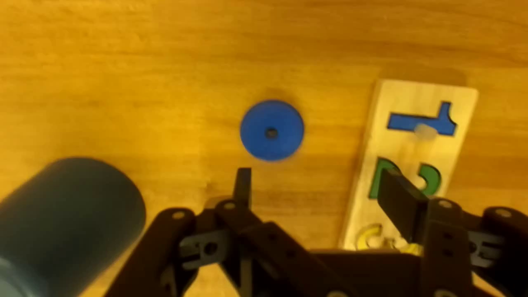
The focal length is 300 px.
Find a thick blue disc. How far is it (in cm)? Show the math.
Pixel: (272, 127)
Edge pixels: (240, 130), (303, 130)
Apparent size = 303 - 240 = 63 px
Real size: about 3.8 cm
Depth = focal length * real size / apparent size = 300 * 3.8 / 63 = 18.1 cm
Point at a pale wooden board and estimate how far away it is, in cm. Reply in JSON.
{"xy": [411, 98], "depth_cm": 17.5}
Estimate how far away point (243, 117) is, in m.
0.186
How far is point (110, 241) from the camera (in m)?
0.176
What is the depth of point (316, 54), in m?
0.175
